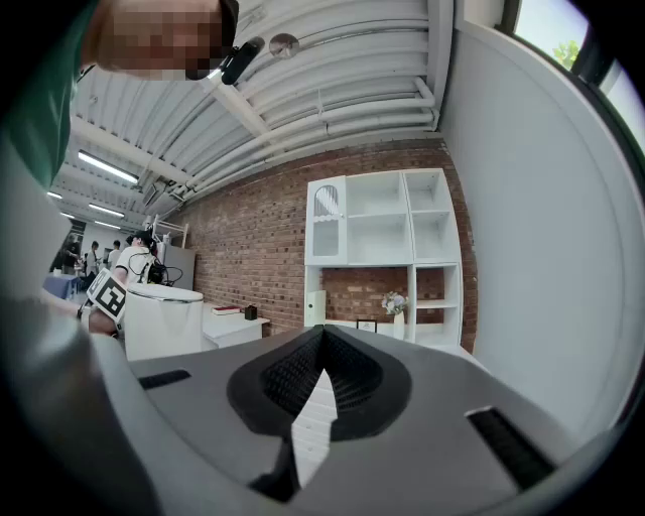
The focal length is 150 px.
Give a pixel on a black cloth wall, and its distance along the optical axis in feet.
not in the image
